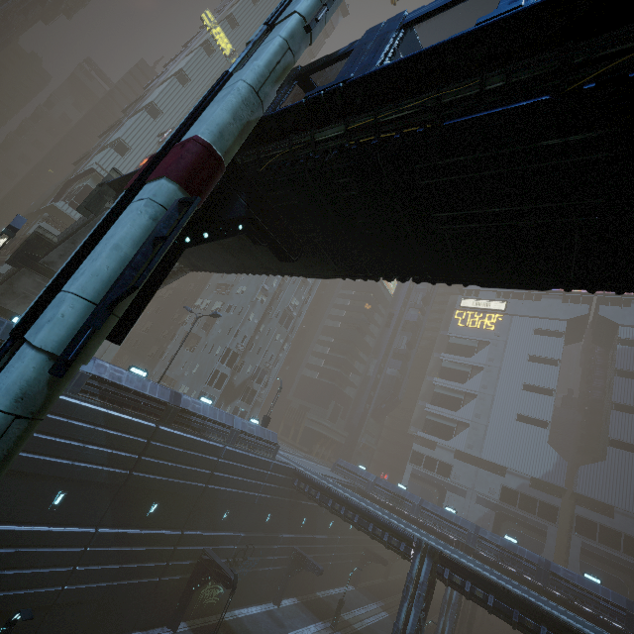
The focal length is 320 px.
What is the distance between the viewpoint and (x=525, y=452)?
54.8 metres

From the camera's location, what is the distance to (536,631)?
18.1 metres

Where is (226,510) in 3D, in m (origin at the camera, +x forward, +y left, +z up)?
(24.97, 7.14, -15.25)

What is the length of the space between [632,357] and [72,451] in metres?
76.2

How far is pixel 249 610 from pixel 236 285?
35.3m

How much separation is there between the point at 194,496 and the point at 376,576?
142 ft

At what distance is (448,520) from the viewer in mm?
34562

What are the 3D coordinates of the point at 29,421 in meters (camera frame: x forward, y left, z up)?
(4.58, 4.16, -1.51)

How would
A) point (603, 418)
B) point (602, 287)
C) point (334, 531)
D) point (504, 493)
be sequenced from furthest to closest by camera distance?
point (603, 418), point (504, 493), point (334, 531), point (602, 287)

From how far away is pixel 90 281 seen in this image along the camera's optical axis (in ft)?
16.4

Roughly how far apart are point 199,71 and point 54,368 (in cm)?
4709

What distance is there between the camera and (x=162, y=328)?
49.8 meters

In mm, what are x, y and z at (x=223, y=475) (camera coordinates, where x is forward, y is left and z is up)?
(24078, 7111, -12077)

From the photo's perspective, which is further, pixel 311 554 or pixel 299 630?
pixel 311 554

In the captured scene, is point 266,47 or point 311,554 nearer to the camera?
point 266,47

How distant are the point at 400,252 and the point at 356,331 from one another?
188 feet

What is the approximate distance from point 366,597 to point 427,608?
79.2 ft

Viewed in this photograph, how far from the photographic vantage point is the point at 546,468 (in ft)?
172

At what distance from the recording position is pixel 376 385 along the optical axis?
6900 cm

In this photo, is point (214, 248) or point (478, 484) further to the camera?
point (478, 484)

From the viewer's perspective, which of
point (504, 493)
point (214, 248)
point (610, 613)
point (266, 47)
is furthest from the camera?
point (504, 493)

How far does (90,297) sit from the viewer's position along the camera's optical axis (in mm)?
4949

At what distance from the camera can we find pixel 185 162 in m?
5.86
